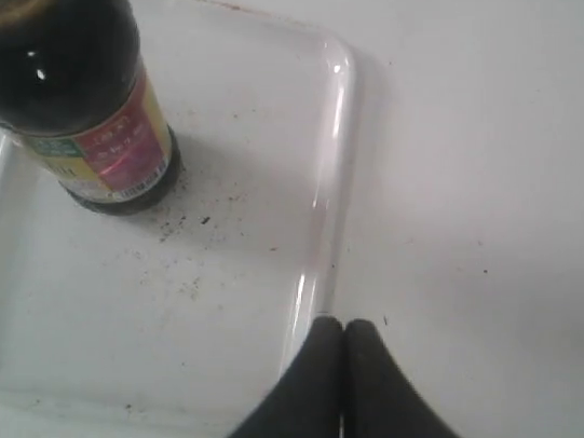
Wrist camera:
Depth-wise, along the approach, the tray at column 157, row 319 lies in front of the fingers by 17.3 centimetres.
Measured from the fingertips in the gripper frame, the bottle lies 8.8 centimetres to the left, 4.4 centimetres up and 8.3 centimetres forward.
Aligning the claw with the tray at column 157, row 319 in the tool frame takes 10.7 centimetres to the left and 9.2 centimetres down.
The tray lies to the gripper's left.
